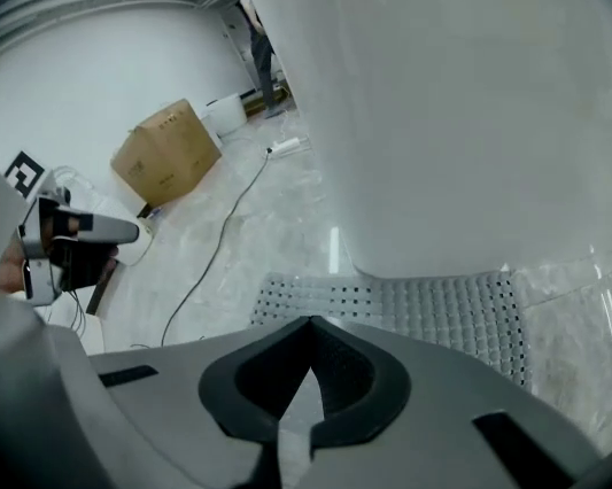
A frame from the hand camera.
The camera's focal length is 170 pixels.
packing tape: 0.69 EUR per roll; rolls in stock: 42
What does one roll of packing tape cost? 0.69 EUR
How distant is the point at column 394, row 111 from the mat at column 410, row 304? About 36.3 centimetres.
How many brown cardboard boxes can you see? There is one brown cardboard box.
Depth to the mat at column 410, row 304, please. About 33.4 centimetres.
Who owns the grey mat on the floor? I can't tell from the photo who owns the mat.
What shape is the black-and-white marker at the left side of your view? Square
